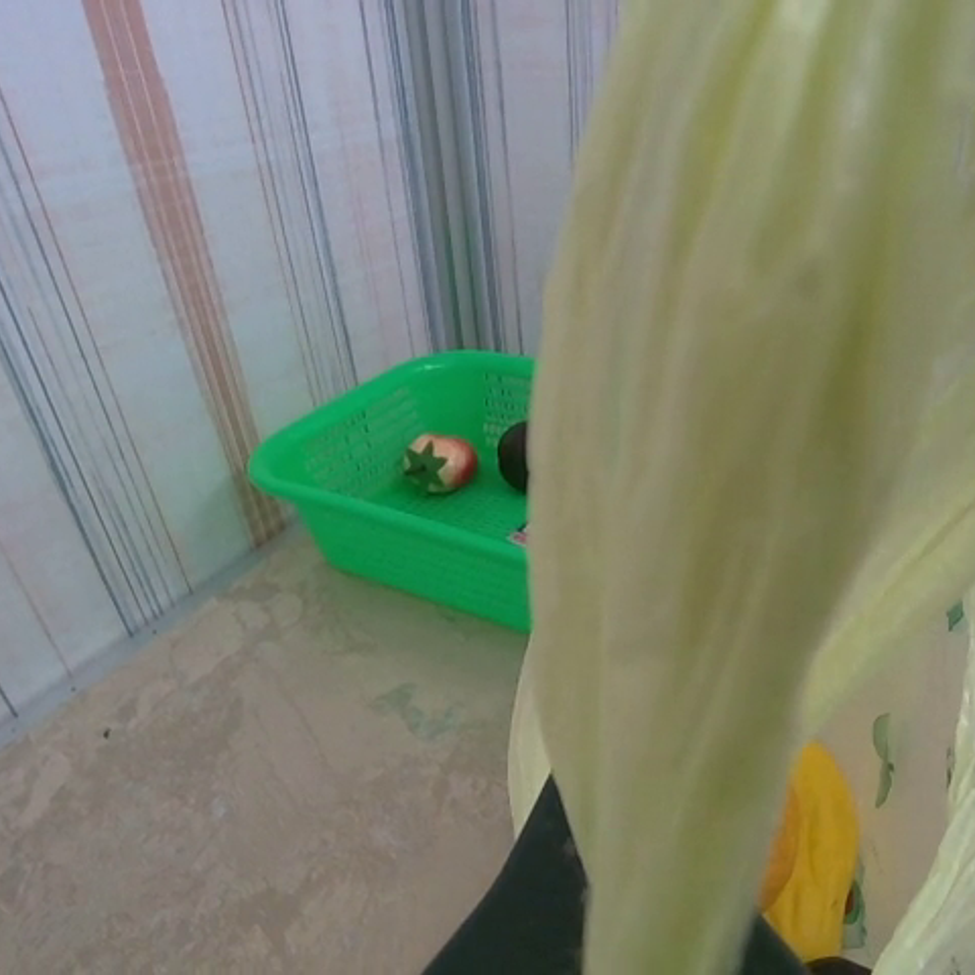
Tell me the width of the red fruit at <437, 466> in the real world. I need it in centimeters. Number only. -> 6.3
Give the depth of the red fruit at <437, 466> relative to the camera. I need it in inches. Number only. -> 26.6
